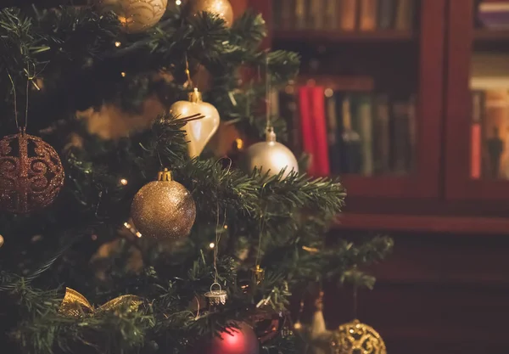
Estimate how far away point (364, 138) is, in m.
1.537
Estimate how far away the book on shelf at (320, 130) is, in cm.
153.6
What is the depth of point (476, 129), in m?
1.459
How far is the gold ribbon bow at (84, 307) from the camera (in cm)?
80.5
